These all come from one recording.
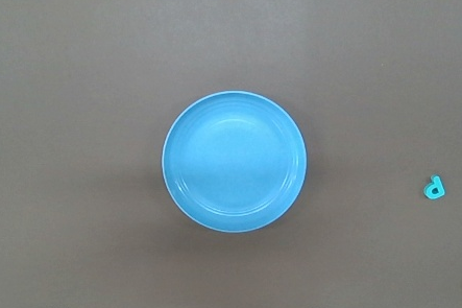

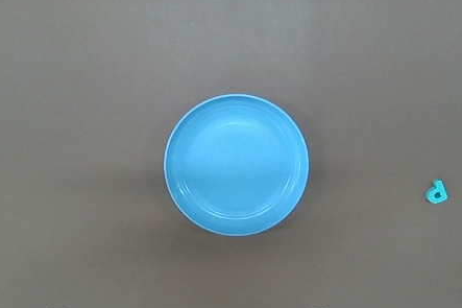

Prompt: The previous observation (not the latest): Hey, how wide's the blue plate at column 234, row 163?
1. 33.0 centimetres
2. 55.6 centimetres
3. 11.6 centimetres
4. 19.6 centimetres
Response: 4.

